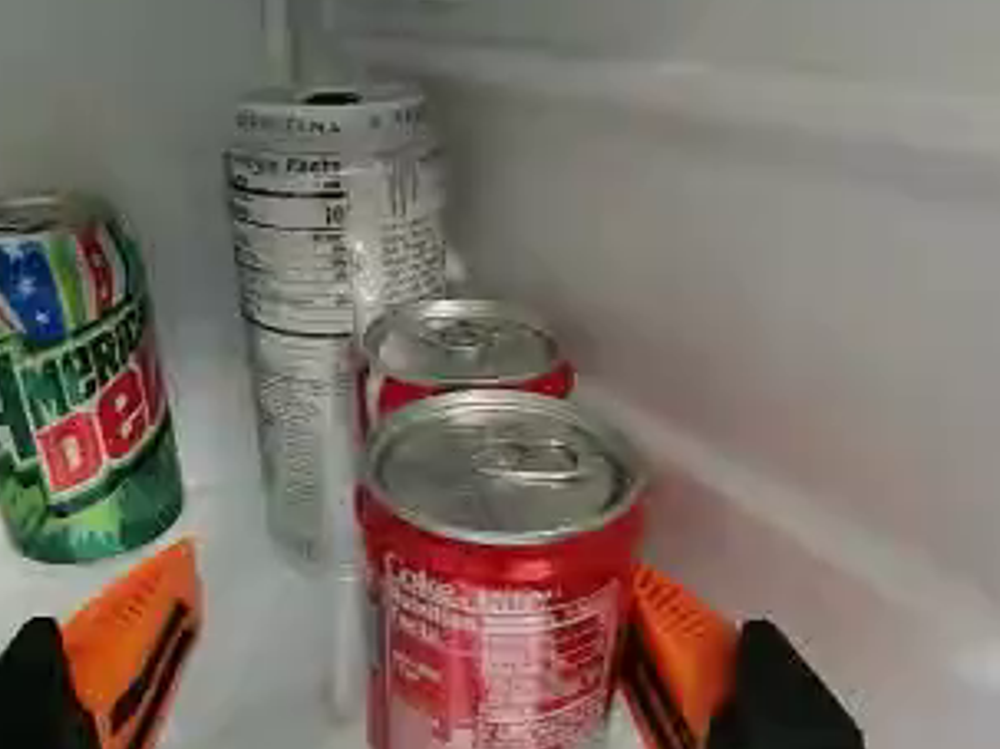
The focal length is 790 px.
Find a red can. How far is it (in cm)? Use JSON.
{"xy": [427, 348], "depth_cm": 20.2}
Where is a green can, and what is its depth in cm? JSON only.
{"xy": [41, 275], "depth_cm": 23.1}
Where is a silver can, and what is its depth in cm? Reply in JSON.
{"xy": [334, 169], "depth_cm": 20.7}
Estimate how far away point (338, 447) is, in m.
0.244
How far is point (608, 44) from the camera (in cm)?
17.9
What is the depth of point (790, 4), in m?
0.141
